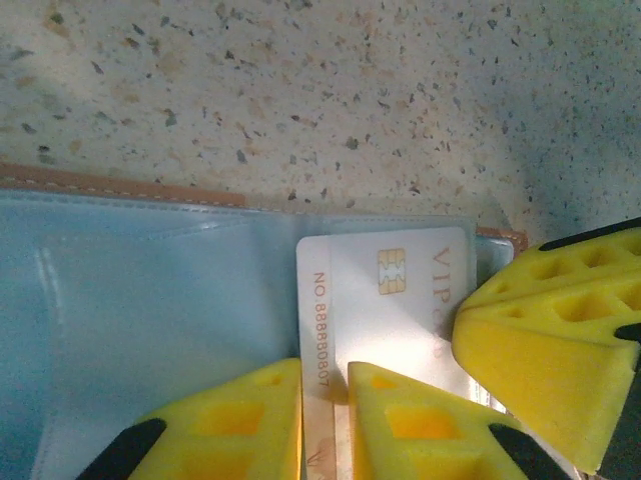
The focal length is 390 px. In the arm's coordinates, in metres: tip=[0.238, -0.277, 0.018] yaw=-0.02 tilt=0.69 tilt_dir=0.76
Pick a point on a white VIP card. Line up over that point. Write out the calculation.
White VIP card: at (382, 294)
Spot straight below the gripper: (325, 382)
Gap right in the image ≈ 0.015 m
Gap up in the image ≈ 0.020 m
Image right, in the arm's axes = (cos(yaw), sin(yaw)) = (cos(-0.02), sin(-0.02)) = (1.000, -0.020)
Image up, in the arm's axes = (-sin(yaw), cos(yaw)) = (0.020, 1.000)
Move = gap right · image right + gap up · image up = 0.015 · (1.000, -0.020) + 0.020 · (0.020, 1.000) = (0.015, 0.020) m
Goal = tip + move = (0.238, -0.277) + (0.015, 0.020) = (0.253, -0.257) m
Length of the move = √(0.015² + 0.020²) = 0.025 m
Already lined up (within 0.02 m)? 0.025 ≥ 0.02, so no
